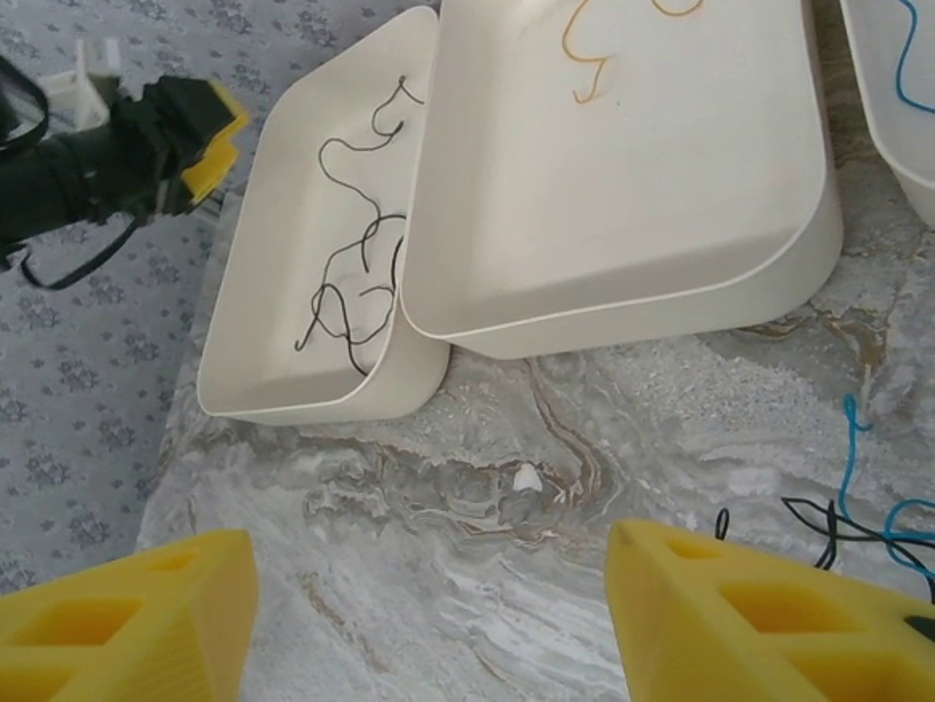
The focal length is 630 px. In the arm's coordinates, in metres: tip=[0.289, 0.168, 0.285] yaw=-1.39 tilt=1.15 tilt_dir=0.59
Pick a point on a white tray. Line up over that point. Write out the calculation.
White tray: pixel (662, 208)
Spot straight below the gripper: (858, 642)
Offset right in the picture ≈ -0.025 m
Offset up in the picture ≈ 0.246 m
Picture right, in the arm's axes = (cos(yaw), sin(yaw)) = (cos(-1.39), sin(-1.39)) = (0.180, -0.984)
Picture up, in the arm's axes = (-sin(yaw), cos(yaw)) = (0.984, 0.180)
Move = offset right × picture right + offset up × picture up = -0.025 × (0.180, -0.984) + 0.246 × (0.984, 0.180) = (0.238, 0.069) m
New position = tip + move = (0.289, 0.168) + (0.238, 0.069) = (0.527, 0.237) m
Distance to move = √(0.238² + 0.069²) = 0.248 m
Lined up to begin with (within 0.02 m)? 0.248 ≥ 0.02, so no
